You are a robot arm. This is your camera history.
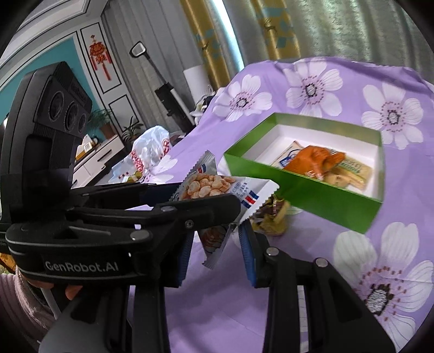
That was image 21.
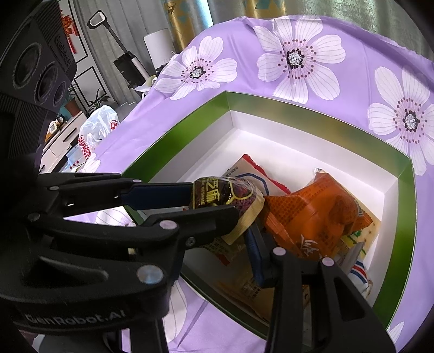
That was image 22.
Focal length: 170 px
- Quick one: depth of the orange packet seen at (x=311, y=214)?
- 9 centimeters
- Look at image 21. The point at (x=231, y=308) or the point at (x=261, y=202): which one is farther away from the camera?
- the point at (x=231, y=308)
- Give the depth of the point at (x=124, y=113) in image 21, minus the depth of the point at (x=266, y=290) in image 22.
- 192 centimeters
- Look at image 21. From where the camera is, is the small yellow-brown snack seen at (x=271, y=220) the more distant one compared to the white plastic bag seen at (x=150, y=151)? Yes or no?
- no
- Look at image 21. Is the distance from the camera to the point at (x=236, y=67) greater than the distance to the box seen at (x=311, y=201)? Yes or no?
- yes
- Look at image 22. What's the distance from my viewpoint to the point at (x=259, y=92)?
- 38 centimeters
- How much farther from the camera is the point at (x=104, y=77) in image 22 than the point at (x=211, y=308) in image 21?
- 137 centimeters
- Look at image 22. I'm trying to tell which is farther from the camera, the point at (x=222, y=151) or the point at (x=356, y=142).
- the point at (x=222, y=151)
